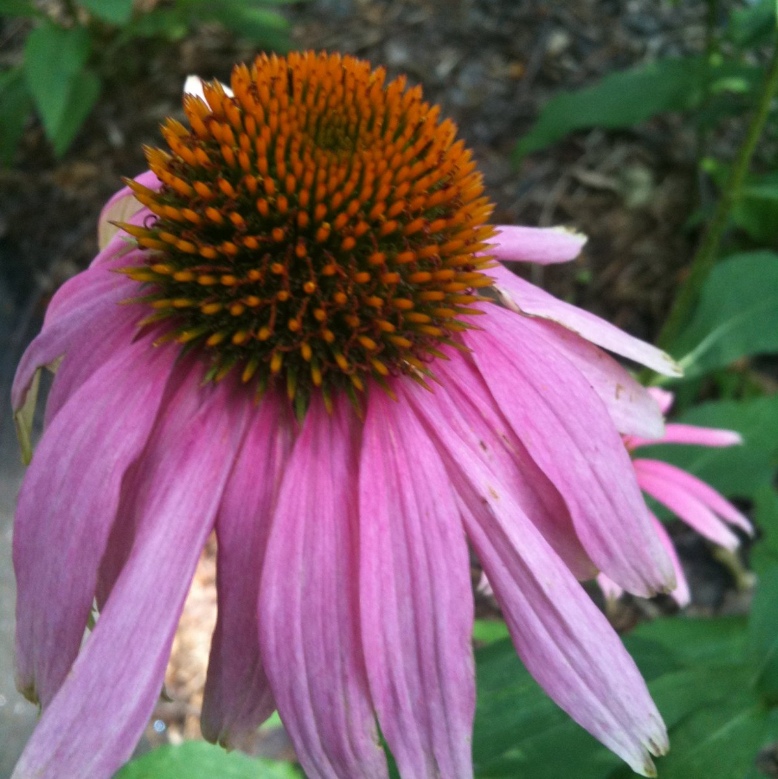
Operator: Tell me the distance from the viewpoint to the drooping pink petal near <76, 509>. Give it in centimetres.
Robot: About 11.9 centimetres.
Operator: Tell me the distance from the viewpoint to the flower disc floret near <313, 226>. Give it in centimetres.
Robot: About 12.9 centimetres.
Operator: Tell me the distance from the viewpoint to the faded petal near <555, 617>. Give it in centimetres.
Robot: About 11.9 centimetres.
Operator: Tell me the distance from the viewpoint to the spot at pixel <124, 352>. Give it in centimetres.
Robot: About 12.9 centimetres.
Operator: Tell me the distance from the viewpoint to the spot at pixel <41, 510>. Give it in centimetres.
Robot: About 12.1 centimetres.
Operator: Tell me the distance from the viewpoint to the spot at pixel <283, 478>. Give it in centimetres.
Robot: About 12.4 centimetres.
